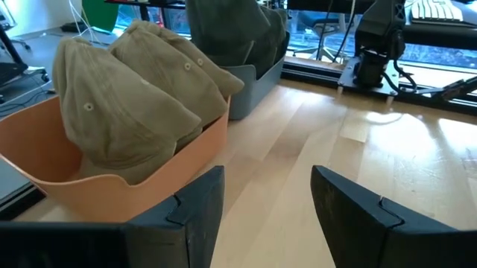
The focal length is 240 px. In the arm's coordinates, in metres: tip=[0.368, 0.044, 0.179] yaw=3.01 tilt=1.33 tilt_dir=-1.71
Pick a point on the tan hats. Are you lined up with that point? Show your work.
Tan hats: at (134, 97)
Going straight down, the gripper lands: below the image
Error right in the image ≈ -0.112 m
Error up in the image ≈ 0.133 m
Image right, in the arm's axes = (cos(yaw), sin(yaw)) = (cos(3.01), sin(3.01)) = (-0.991, 0.131)
Image up, in the arm's axes = (-sin(yaw), cos(yaw)) = (-0.131, -0.991)
Move = error right * image right + error up * image up = -0.112 * (-0.991, 0.131) + 0.133 * (-0.131, -0.991) = (0.094, -0.146) m
Goal = tip + move = (0.368, 0.044) + (0.094, -0.146) = (0.462, -0.102) m
Length of the move = sqrt(0.094^2 + (-0.146)^2) = 0.174 m
Lined up (within 0.02 m)? 0.174 >= 0.02, so no
